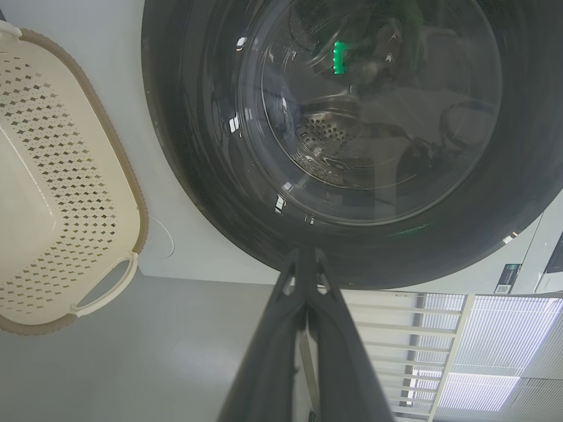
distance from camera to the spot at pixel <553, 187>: 28.3 centimeters.
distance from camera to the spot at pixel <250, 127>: 38.1 centimeters.
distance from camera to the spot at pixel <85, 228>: 46.5 centimeters.
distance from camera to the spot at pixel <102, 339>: 53.0 centimeters.
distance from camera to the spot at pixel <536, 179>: 28.3 centimeters.
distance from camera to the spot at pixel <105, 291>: 42.4 centimeters.
